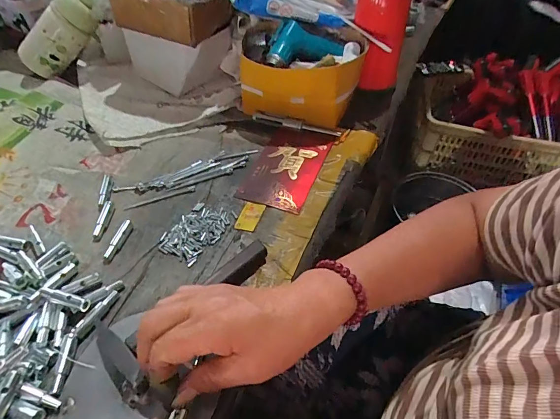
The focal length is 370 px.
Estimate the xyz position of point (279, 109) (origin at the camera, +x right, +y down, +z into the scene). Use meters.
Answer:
(-0.002, -0.153, 0.561)

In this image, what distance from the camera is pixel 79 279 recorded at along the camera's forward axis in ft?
1.22

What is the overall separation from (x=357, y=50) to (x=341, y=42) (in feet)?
0.10

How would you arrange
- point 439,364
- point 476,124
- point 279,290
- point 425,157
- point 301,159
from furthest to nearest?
1. point 425,157
2. point 476,124
3. point 301,159
4. point 439,364
5. point 279,290

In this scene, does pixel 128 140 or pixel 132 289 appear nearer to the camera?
pixel 132 289

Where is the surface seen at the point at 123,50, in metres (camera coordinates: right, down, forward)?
(-0.284, -0.288, 0.664)

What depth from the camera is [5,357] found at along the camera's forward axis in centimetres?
29.4

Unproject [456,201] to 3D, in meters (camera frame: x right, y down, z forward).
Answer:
(0.183, -0.008, 0.377)

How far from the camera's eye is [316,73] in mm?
483

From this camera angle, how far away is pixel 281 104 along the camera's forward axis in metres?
0.55

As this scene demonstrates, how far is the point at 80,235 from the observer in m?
0.42

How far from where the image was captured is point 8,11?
0.72m

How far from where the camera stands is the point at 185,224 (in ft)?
1.39

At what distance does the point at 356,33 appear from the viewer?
568 millimetres

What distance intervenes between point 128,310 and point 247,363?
0.16 m

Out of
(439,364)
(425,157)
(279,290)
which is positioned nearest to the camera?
(279,290)

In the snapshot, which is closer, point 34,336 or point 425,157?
point 34,336

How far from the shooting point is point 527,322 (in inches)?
10.78

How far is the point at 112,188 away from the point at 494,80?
1.22m

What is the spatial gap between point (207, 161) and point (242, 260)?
184 mm

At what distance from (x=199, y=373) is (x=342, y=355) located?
211 millimetres

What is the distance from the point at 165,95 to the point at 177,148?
0.15 metres

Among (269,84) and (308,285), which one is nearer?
(308,285)
